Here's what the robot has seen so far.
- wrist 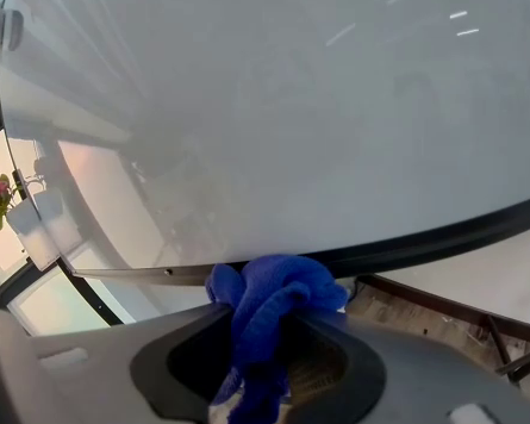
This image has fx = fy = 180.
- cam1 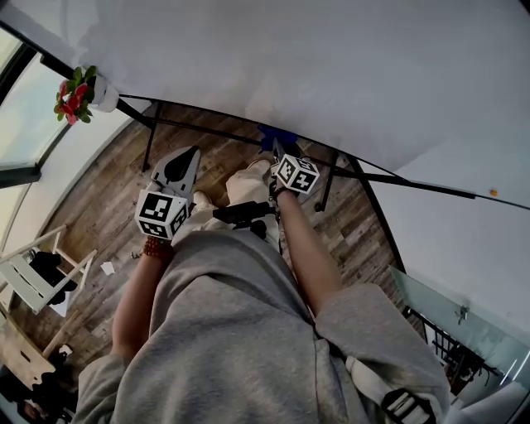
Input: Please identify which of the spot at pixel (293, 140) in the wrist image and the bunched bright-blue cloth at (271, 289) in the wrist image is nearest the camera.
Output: spot at pixel (293, 140) in the wrist image
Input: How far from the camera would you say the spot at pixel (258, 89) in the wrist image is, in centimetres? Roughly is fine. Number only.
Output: 6
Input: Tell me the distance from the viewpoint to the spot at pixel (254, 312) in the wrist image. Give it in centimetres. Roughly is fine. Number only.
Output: 9
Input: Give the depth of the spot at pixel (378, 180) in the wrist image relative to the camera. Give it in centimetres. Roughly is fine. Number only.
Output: 7
